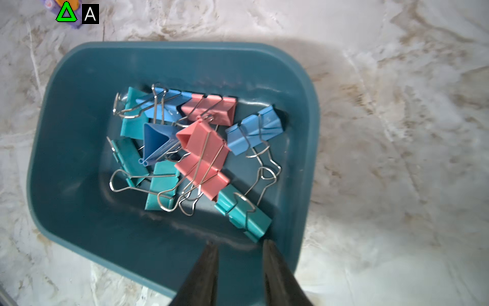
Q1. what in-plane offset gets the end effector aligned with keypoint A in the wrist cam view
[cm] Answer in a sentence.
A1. In the plane perpendicular to the gripper's axis, the tool must move to align with keypoint A by 24.2 centimetres left and 14.4 centimetres up.

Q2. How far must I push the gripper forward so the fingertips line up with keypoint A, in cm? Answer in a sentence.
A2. Along where the gripper points, the separation between its tips and keypoint A is 22.5 centimetres.

